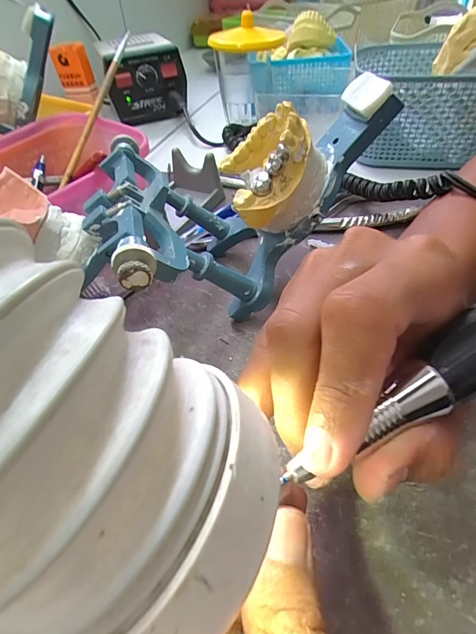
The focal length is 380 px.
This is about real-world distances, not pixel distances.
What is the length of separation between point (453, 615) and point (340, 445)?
9.6cm

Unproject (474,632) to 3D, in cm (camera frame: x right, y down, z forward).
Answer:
(8.2, 10.9, 13.1)

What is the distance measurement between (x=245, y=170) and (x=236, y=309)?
0.283 feet

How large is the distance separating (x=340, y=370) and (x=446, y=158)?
0.35m

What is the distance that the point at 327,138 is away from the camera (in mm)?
224

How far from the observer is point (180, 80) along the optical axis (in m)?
0.50

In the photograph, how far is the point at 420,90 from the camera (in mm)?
319

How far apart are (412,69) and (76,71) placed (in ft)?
1.27

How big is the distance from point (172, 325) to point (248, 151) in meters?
0.12

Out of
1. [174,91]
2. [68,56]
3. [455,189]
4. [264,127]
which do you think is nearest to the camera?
[264,127]

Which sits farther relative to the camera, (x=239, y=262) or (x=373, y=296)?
(x=239, y=262)

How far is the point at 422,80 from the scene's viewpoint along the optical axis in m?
0.31

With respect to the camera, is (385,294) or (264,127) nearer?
(385,294)

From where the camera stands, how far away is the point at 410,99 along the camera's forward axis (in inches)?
12.84

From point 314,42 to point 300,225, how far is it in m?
0.43

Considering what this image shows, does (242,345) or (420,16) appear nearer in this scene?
(242,345)

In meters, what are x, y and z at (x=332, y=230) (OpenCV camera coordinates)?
(0.075, -0.070, 0.302)

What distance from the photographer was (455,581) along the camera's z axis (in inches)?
5.56

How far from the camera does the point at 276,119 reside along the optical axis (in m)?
0.21

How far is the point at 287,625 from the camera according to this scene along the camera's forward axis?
0.09 metres

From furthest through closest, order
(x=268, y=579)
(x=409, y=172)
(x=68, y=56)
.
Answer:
(x=68, y=56), (x=409, y=172), (x=268, y=579)

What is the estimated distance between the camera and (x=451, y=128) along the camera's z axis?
336mm

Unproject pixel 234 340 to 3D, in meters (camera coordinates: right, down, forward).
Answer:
(-0.002, 0.014, 0.231)
